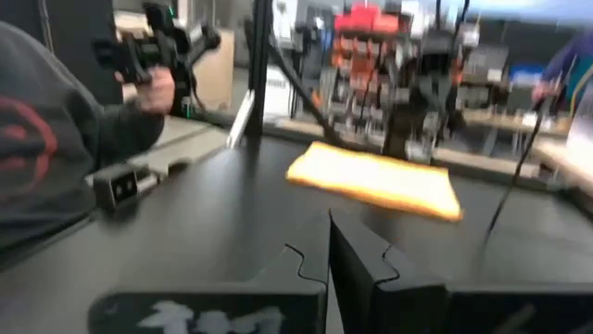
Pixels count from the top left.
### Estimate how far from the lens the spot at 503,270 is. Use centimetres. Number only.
37.4

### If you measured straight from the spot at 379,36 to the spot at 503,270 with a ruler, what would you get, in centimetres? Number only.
201.4

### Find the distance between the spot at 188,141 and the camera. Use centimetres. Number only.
66.2

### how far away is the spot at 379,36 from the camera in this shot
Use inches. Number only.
81.5

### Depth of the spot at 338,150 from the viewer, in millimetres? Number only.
701

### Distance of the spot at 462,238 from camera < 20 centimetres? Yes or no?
no

